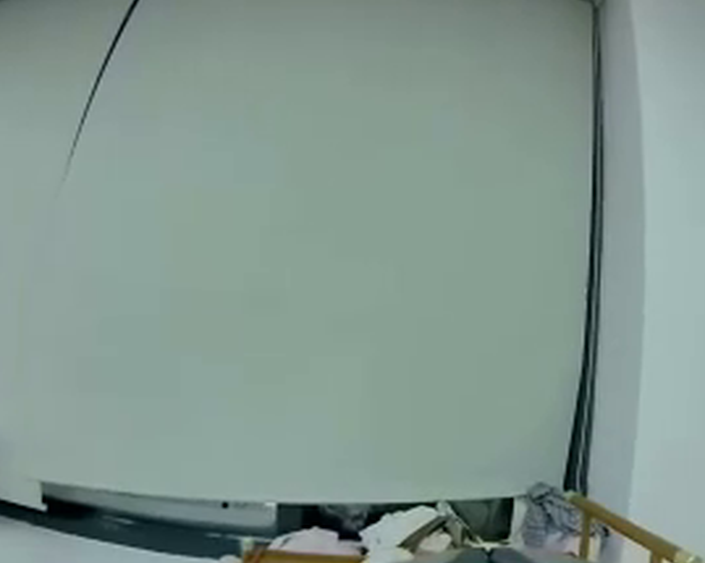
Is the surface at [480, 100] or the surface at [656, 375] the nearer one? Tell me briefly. That would be the surface at [656, 375].
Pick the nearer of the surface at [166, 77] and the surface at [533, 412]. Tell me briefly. The surface at [533, 412] is closest.
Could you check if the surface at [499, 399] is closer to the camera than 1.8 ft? No
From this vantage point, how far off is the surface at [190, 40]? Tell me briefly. I'd say 4.4 ft.
